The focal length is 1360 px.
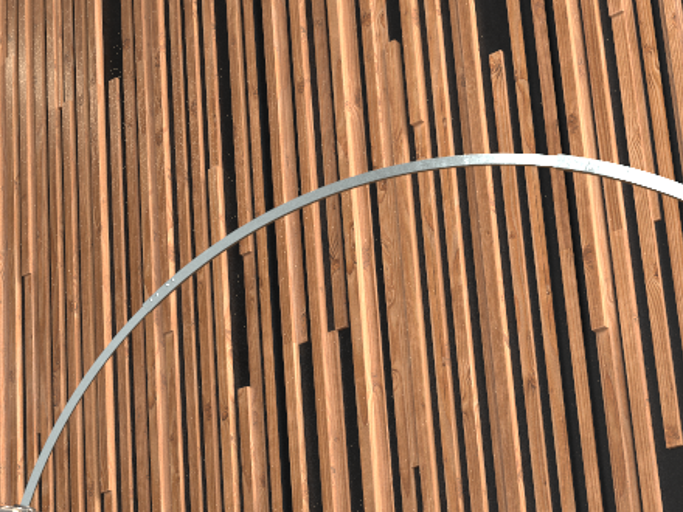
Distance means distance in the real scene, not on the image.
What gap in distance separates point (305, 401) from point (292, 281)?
42 cm

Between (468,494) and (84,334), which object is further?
(84,334)

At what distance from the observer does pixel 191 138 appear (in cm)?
515

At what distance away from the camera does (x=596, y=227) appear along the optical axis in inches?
155

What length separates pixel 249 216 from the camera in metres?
4.86

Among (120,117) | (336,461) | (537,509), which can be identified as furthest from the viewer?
(120,117)

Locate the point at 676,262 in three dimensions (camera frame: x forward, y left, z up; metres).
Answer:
(3.74, -0.92, -0.02)

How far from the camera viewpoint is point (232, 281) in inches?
191

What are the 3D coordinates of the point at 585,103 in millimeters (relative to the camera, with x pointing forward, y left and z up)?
(4097, -722, 444)

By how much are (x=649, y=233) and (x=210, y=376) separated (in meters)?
1.68

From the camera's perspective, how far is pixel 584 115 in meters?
4.09

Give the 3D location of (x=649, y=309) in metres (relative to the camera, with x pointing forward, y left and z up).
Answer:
(3.75, -0.85, -0.14)

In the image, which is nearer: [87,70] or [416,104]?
[416,104]

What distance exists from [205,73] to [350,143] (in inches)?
32.5

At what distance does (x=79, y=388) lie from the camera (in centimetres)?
281

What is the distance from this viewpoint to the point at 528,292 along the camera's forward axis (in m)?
4.04

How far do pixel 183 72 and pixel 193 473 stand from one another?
1.54 m

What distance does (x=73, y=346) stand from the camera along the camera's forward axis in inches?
207

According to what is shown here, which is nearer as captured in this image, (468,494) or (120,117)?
(468,494)

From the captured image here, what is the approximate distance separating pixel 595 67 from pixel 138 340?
1.96 meters

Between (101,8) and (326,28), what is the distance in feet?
4.07

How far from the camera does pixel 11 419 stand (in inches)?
211

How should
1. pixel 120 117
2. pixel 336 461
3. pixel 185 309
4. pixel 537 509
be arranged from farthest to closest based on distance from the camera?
1. pixel 120 117
2. pixel 185 309
3. pixel 336 461
4. pixel 537 509
